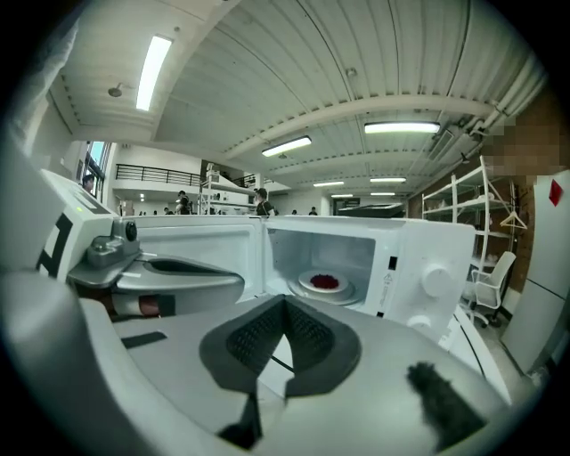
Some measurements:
- depth to the surface at (x=332, y=127): 2.22 m.
- Distance (the surface at (x=291, y=251), the surface at (x=332, y=127)): 2.82 m.
- the surface at (x=395, y=188) camera distance: 4.15 m.
- viewer distance to the surface at (x=207, y=212): 2.80 m.
- more distant: the surface at (x=279, y=120) or the surface at (x=325, y=137): The surface at (x=325, y=137).
- the surface at (x=291, y=251) depth from viewpoint: 0.49 m.
